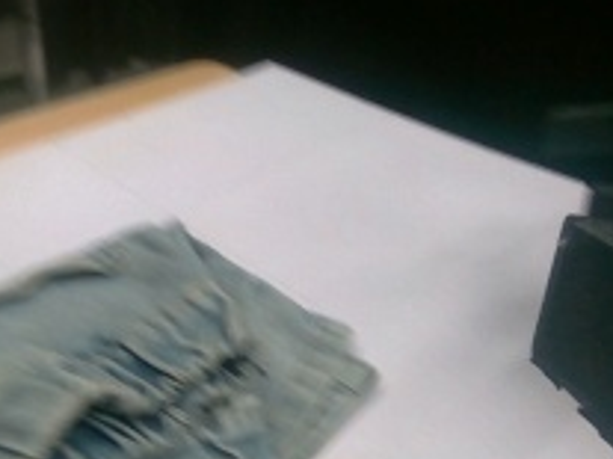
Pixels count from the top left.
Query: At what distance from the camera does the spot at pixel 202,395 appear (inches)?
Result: 9.9 in.
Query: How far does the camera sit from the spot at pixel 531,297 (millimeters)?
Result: 435 mm.
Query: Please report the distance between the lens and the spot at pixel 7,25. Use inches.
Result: 68.7 in.
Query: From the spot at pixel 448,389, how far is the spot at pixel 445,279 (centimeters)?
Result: 10.1 cm.
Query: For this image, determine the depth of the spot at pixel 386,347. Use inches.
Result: 14.6 in.
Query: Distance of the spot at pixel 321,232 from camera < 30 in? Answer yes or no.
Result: Yes.
